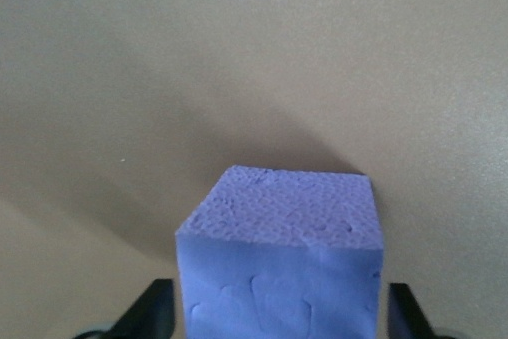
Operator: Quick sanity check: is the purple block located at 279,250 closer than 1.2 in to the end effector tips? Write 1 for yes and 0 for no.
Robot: 0
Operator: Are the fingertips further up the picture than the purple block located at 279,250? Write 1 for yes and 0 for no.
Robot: 0
